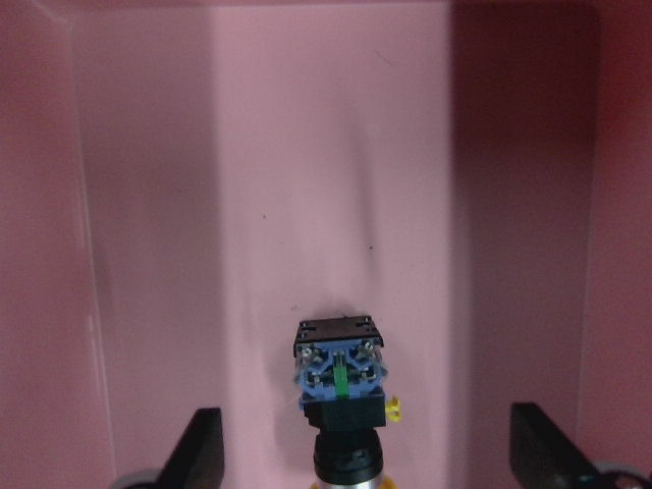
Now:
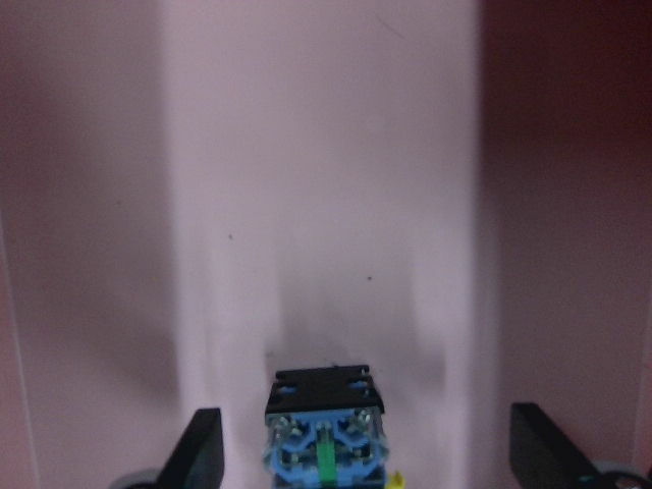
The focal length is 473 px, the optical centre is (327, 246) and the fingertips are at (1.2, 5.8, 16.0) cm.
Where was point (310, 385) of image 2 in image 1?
[327, 326]
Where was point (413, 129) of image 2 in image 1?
[402, 134]
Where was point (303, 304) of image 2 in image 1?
[320, 269]
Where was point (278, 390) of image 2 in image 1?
[303, 331]
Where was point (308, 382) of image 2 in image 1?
[325, 325]
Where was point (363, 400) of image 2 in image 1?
[368, 333]
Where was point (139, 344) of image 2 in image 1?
[193, 301]
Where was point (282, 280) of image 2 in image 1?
[304, 250]
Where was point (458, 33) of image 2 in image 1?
[435, 60]
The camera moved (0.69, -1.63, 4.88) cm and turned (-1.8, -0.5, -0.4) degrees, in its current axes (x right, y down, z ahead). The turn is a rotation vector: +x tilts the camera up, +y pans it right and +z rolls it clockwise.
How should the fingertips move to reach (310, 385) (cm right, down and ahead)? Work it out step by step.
Match in image 1: (327, 326)
Lens distortion: small
Corrected for the turn = (327, 326) rotated by (1.8, 0.5, 0.4) degrees = (331, 311)
Parallax in y = 311 - 385 = -74 px
Pixels from centre = 311 - 246 = 65 px
Depth = (focal length * move down - pixels from centre * move ahead) / parallax = (473 * (-1.63) - 65 * 4.88) / (-74) = (-770.99 - 317.2) / (-74) = -1088.19 / (-74) = 14.7 cm
Right of the camera = (x - centre x) * depth / focal length = (310 - 327) * 14.7 / 473 = -0.5 cm
Down from the camera = (y - centre y) * depth / focal length = (385 - 246) * 14.7 / 473 = 4.3 cm
Offset = (right, down, depth) - fingertips = (-0.5, 4.3, 14.7) - (1.2, 5.8, 16.0) = (-1.7, -1.5, -1.3) cm
If I closed now, would that point be between the fingertips? maybe
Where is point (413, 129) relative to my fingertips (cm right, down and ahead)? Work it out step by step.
Match in image 1: (402, 134)
Lens distortion: small
Corrected for the turn = (402, 134) rotated by (1.8, 0.5, 0.4) degrees = (408, 119)
Parallax in y = 119 - 129 = -10 px
Pixels from centre = 119 - 246 = -127 px
Depth = (focal length * move down - pixels from centre * move ahead) / parallax = (473 * (-1.63) - (-127) * 4.88) / (-10) = (-770.99 - (-619.76)) / (-10) = -151.23 / (-10) = 15.1 cm
Right of the camera = (x - centre x) * depth / focal length = (413 - 327) * 15.1 / 473 = 2.7 cm
Down from the camera = (y - centre y) * depth / focal length = (129 - 246) * 15.1 / 473 = -3.7 cm
Offset = (right, down, depth) - fingertips = (2.7, -3.7, 15.1) - (1.2, 5.8, 16.0) = (1.5, -9.5, -0.9) cm
If I closed now, would that point be between the fingertips? no
